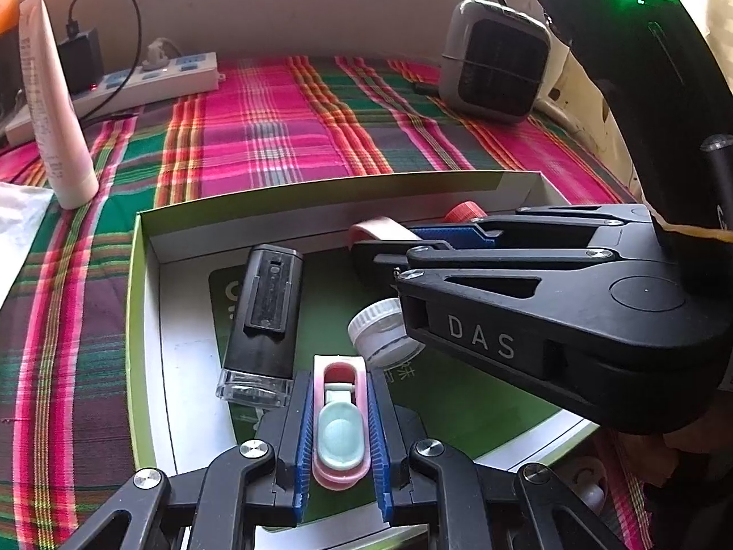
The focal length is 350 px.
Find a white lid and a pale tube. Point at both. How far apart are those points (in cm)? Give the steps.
White lid: at (376, 331), depth ≈ 12.7 cm
Pale tube: at (58, 133), depth ≈ 14.0 cm
Offset in the image plane ≈ 20.6 cm
Depth offset = 14.0 − 12.7 = 1.3 cm
Distance = √(offset in the image plane² + depth offset²) = √(20.6² + 1.3²) = 20.6 cm
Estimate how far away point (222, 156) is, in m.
0.22
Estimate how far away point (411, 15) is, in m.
0.38
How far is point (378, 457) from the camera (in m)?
0.08
